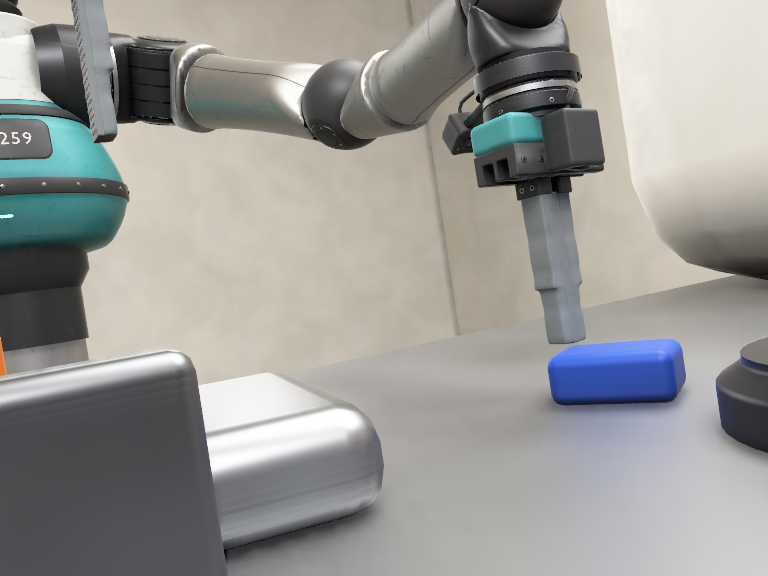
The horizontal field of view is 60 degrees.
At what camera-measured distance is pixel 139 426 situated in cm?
11.6

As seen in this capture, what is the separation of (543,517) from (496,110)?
27.5 centimetres

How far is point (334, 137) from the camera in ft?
2.182

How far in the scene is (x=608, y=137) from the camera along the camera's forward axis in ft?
11.735

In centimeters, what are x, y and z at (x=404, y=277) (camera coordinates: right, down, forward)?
(14.4, -7.4, 468.0)

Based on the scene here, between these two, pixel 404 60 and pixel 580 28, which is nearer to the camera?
pixel 404 60

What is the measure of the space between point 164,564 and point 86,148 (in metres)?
0.719

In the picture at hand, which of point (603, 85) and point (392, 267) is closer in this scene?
point (603, 85)

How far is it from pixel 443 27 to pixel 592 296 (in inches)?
139.24

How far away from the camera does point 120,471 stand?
0.373 feet

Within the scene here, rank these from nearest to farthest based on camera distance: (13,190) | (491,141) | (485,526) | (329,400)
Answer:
(485,526)
(329,400)
(491,141)
(13,190)

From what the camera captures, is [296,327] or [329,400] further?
[296,327]

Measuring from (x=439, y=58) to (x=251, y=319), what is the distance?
3.684 metres

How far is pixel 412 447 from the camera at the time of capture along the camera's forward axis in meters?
0.351

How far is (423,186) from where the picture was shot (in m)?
4.822

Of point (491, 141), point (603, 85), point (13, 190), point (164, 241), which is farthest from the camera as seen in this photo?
point (164, 241)

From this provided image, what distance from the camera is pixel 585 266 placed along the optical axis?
150.52 inches

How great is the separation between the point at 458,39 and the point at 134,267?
3.558m

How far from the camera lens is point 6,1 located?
73.7 centimetres

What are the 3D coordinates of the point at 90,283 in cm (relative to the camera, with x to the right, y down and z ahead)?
(-158.1, -2.4, 359.6)

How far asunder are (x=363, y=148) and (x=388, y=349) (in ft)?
4.551

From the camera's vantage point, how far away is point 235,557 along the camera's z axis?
23.7cm

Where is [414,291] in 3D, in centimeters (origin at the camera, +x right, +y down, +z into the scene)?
(21.6, 2.5, 471.7)
